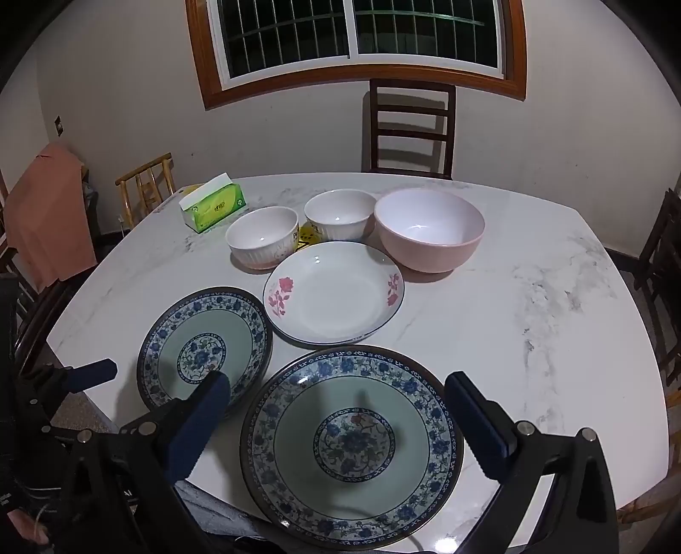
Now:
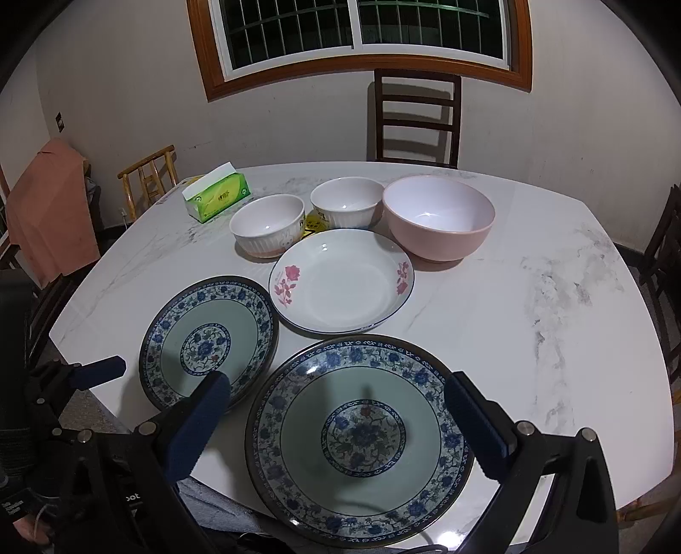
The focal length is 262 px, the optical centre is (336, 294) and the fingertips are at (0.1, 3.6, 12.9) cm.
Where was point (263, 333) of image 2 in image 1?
[257, 343]
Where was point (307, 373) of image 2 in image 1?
[300, 382]
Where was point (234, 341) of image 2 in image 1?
[229, 350]
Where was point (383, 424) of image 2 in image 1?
[373, 431]
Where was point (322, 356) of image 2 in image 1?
[314, 366]
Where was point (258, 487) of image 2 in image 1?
[252, 491]
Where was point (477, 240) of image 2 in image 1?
[467, 251]
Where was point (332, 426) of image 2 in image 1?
[323, 433]
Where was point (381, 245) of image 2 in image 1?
[372, 257]
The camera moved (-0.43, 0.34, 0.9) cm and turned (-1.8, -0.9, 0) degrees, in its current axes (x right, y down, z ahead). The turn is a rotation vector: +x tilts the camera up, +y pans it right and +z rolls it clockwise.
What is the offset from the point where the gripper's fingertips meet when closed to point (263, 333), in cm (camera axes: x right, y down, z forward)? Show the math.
Match in image 1: (257, 343)
Lens distortion: small
Corrected for the turn = (257, 343) rotated by (1.8, 0.9, 0) degrees = (262, 334)
Parallax in x = 262 − 263 = -1 px, too small to triangulate
Estimated depth ≈ 27.8 cm
Right of the camera ≈ -8.0 cm
Down from the camera ≈ 4.2 cm
From the fingertips = (right, down, depth) − fingertips = (-8.0, 4.2, 27.8) − (0.1, 3.6, 12.9) = (-8.1, 0.6, 14.9) cm
Is that point where the fingertips would close? no
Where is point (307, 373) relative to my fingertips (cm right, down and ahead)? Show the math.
Match in image 1: (300, 382)
Lens distortion: small
Corrected for the turn = (300, 382) rotated by (1.8, 0.9, 0) degrees = (305, 373)
Parallax in x = 305 − 307 = -2 px, too small to triangulate
Estimated depth ≈ 24.1 cm
Right of the camera = (x − centre x) × depth / focal length = (307 − 336) × 24.1 / 262 = -2.7 cm
Down from the camera = (y − centre y) × depth / focal length = (373 − 294) × 24.1 / 262 = 7.3 cm
From the fingertips = (right, down, depth) − fingertips = (-2.7, 7.3, 24.1) − (0.1, 3.6, 12.9) = (-2.8, 3.7, 11.2) cm
Is that point where the fingertips would close? no
